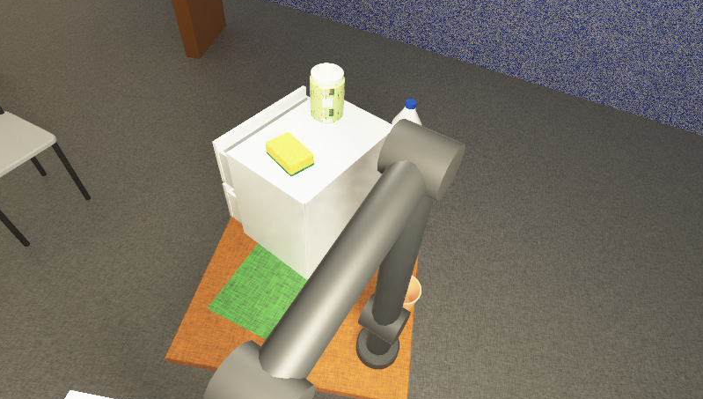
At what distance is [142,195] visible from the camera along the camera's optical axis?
2506 millimetres

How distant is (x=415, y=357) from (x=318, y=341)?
1.65 meters

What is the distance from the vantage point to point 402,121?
1.726 feet

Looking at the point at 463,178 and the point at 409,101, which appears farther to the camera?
the point at 463,178

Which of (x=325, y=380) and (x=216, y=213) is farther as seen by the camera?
(x=216, y=213)

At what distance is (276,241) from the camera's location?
3.633 feet

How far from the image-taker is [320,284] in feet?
1.49

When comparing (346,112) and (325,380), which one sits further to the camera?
(346,112)

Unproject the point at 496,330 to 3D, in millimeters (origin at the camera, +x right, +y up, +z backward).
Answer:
(712, -642, -2051)

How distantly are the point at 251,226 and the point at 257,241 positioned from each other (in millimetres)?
59

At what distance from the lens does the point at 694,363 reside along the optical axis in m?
1.99

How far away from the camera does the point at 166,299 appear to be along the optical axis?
6.801 feet

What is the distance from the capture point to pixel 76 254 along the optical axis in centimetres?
221.2

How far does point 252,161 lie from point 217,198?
1.65 m

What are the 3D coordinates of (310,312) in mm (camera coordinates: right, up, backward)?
(-43, -118, -441)

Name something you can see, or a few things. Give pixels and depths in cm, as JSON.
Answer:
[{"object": "sponge", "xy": [289, 153], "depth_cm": 94.9}, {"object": "jar", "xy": [326, 92], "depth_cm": 100.6}]

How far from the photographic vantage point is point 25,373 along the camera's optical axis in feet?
5.95

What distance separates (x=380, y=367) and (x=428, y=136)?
655mm
